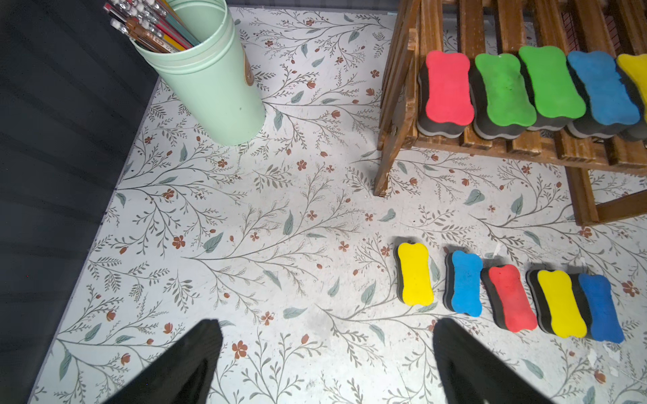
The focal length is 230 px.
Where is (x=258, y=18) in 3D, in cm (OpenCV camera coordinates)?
(-13.2, -35.3, 46.3)

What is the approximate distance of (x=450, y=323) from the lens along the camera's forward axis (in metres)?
0.089

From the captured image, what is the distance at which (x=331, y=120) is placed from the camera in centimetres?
38.2

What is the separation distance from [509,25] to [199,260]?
1.471 ft

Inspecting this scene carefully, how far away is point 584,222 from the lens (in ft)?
1.009

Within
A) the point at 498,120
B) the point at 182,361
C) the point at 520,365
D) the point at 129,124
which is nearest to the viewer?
the point at 182,361

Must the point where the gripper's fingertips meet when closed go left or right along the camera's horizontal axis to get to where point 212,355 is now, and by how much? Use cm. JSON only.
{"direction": "left", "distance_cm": 4.5}

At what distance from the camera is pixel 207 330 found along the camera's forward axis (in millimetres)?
88

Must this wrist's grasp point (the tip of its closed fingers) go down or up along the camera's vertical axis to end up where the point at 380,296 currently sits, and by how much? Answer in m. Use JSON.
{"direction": "down", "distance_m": 0.066}

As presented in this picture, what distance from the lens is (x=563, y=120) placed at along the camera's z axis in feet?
0.590

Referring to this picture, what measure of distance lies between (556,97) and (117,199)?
0.538 m

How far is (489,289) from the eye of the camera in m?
0.285

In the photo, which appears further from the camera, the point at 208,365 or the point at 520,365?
the point at 520,365

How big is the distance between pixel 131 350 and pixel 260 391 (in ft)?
0.567

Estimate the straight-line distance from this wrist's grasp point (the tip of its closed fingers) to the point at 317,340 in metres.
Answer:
0.220

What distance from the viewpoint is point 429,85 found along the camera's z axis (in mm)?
187

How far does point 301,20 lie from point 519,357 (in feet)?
2.019

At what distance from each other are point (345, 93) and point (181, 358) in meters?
0.406

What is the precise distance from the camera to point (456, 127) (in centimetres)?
18.1

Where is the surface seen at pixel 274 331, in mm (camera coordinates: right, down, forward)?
(-61, 155, 289)

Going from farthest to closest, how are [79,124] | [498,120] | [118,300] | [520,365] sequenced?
[79,124] → [118,300] → [520,365] → [498,120]

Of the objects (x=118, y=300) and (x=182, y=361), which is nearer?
(x=182, y=361)

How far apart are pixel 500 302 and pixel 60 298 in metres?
0.571

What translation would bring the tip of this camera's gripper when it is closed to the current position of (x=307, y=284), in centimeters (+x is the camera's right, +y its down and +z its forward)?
(-2.1, 5.4, 20.9)

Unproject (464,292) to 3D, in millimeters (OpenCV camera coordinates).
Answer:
(173, 104, 276)

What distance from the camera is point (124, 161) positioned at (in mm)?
389
